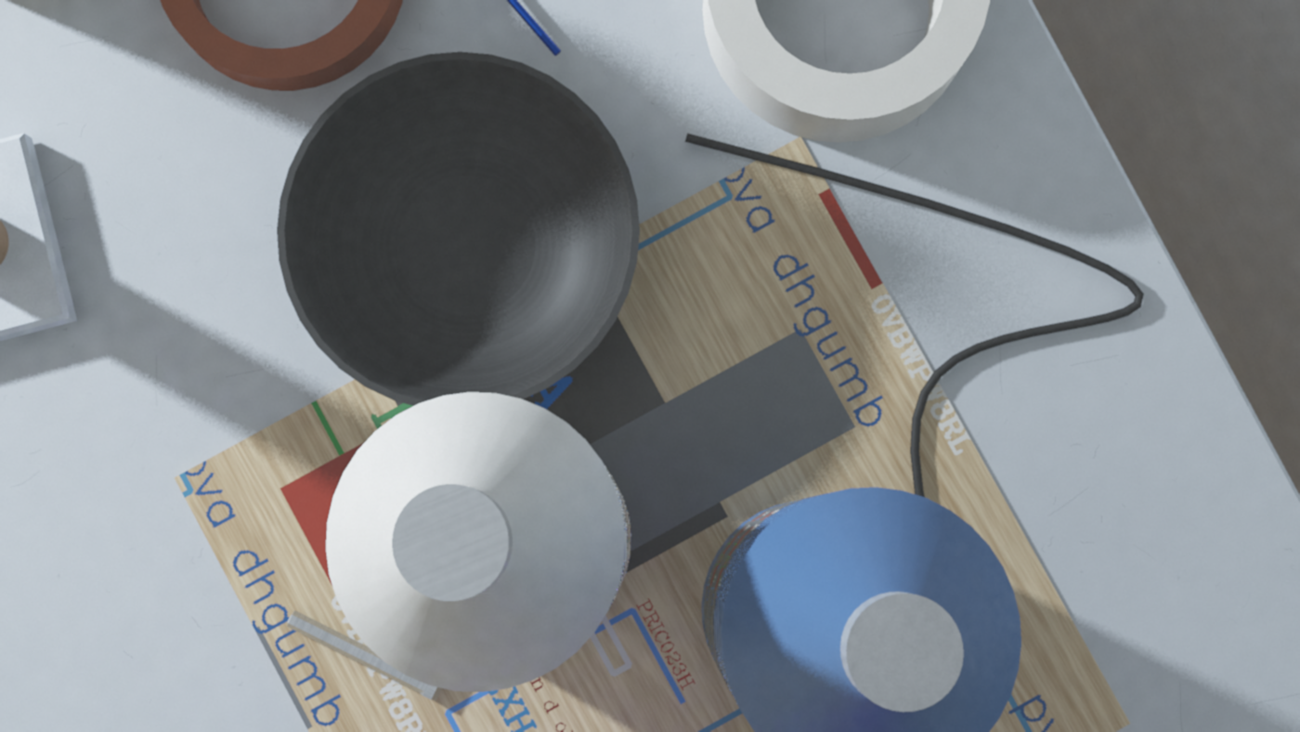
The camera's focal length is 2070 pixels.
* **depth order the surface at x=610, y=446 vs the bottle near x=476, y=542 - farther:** The surface at x=610, y=446.
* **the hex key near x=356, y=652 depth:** 0.830 meters.
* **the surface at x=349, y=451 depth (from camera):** 0.843 meters.
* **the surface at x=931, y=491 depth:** 0.842 meters.
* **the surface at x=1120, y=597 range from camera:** 0.840 meters.
